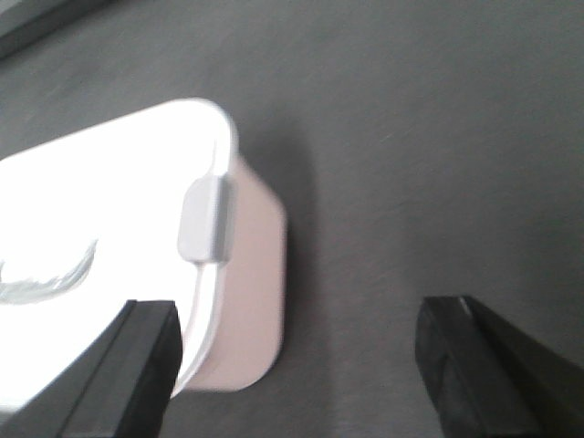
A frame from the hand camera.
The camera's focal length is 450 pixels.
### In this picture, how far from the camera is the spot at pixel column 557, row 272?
About 33.9 centimetres

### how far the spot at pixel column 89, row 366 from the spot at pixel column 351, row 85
About 46.7 centimetres

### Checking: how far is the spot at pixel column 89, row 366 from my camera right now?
About 8.8 centimetres

